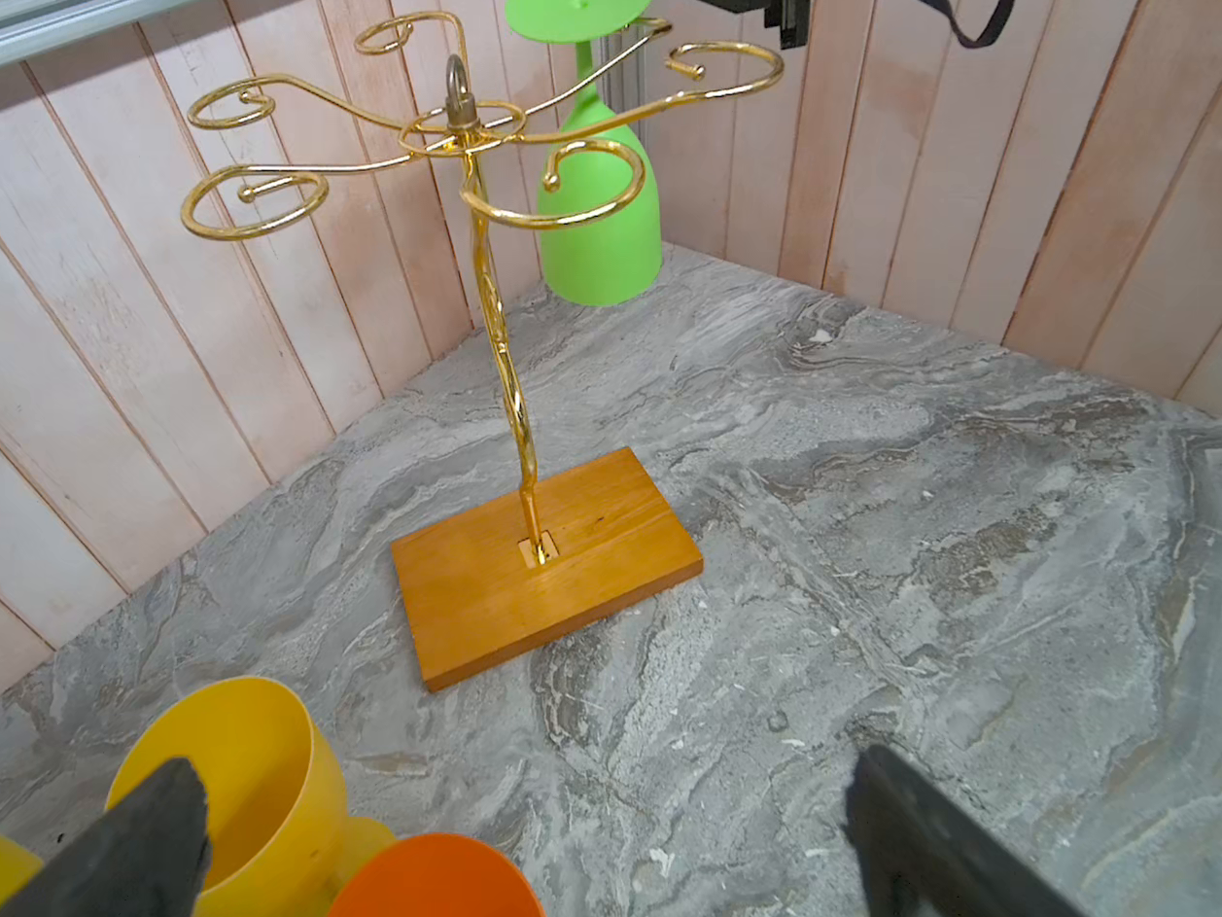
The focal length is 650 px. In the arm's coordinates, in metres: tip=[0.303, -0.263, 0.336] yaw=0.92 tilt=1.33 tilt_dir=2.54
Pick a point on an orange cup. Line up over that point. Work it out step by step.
Orange cup: pixel (436, 913)
Spot straight below the gripper: below the image
Error right in the image ~ -0.070 m
Error up in the image ~ 0.039 m
Image right, in the arm's axes = (cos(yaw), sin(yaw)) = (cos(0.92), sin(0.92)) = (0.606, 0.796)
Image up, in the arm's axes = (-sin(yaw), cos(yaw)) = (-0.796, 0.606)
Move = error right * image right + error up * image up = -0.070 * (0.606, 0.796) + 0.039 * (-0.796, 0.606) = (-0.073, -0.032) m
Goal = tip + move = (0.303, -0.263) + (-0.073, -0.032) = (0.230, -0.295) m
Length of the move = sqrt((-0.073)**2 + (-0.032)**2) = 0.080 m
Lined up before the move (within 0.02 m)? 0.080 >= 0.02, so no
